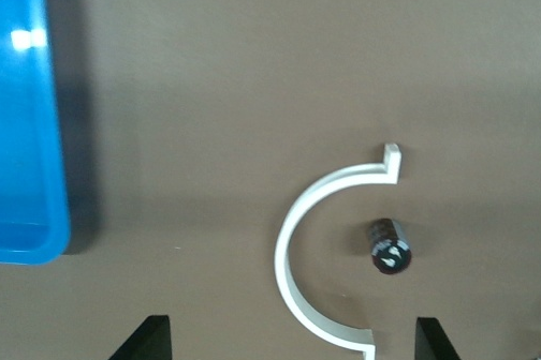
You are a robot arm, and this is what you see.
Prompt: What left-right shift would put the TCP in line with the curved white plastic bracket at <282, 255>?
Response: 1.9 cm to the left

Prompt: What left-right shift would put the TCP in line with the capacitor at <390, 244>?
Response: 6.3 cm to the right

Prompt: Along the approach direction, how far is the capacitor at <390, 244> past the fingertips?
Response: 14.5 cm

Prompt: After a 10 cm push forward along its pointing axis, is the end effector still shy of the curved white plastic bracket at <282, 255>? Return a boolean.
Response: true

